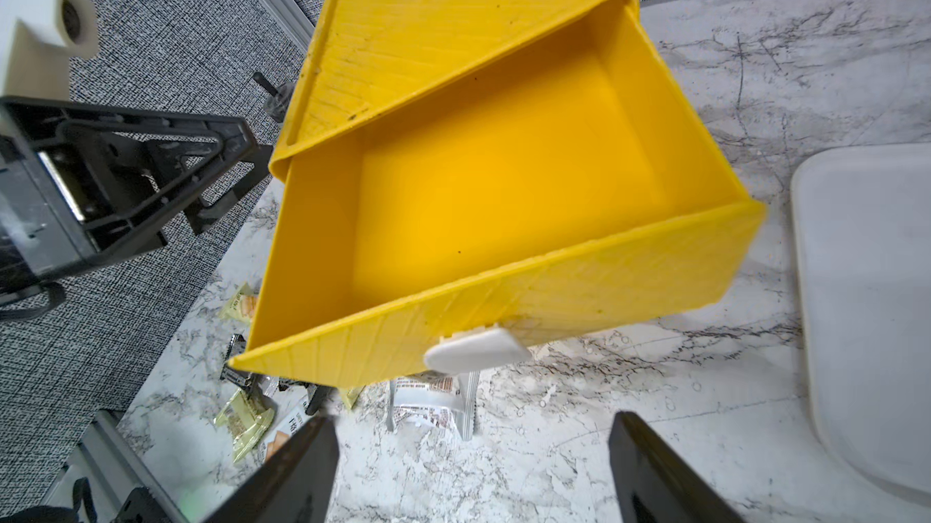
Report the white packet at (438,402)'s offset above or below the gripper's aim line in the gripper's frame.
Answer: 16.7 cm down
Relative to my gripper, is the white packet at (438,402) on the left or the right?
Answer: Left
